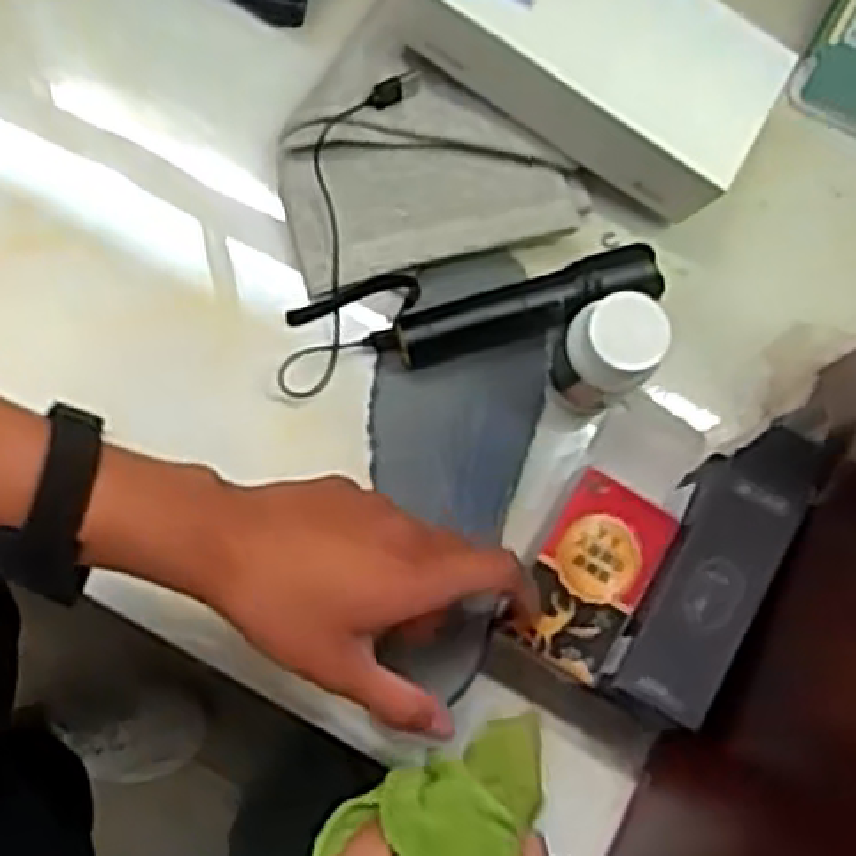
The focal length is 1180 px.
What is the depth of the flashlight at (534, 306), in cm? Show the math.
Edge pixels: (381, 354), (657, 265)
True span ≈ 15.4 cm
Span in pixels = √((657 - 381)² + (354 - 265)²) = 290 px
Distance from the camera = focal length × true span / span in pixels = 1180 × 15.4 / 290 = 62.7 cm
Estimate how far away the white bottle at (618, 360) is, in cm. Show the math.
Edge pixels: (552, 386), (665, 312)
True span ≈ 6.7 cm
Span in pixels = √((665 - 552)² + (386 - 312)²) = 135 px
Distance from the camera = focal length × true span / span in pixels = 1180 × 6.7 / 135 = 58.6 cm
